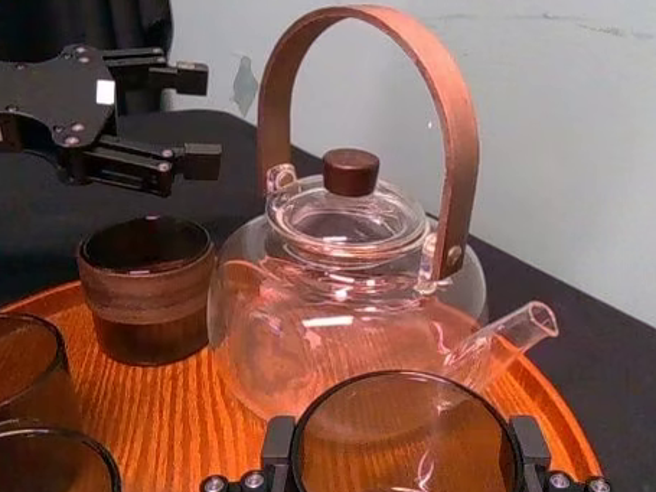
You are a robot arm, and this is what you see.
* **extra depth of pixel (x=649, y=54) over pixel (x=65, y=446):** 0.148m
* **Euclidean distance the spout at (x=501, y=338) to pixel (x=649, y=54):** 0.235m
* **viewer distance to pixel (x=82, y=56):** 0.339m
* **closer one (the spout at (x=501, y=338), pixel (x=91, y=77)):** The spout at (x=501, y=338)
* **depth order pixel (x=319, y=468) vs pixel (x=617, y=375) - farther:** Pixel (x=617, y=375)
* **depth at pixel (x=306, y=18):** 0.259m
* **3D dist pixel (x=306, y=18) to pixel (x=617, y=375):** 0.263m
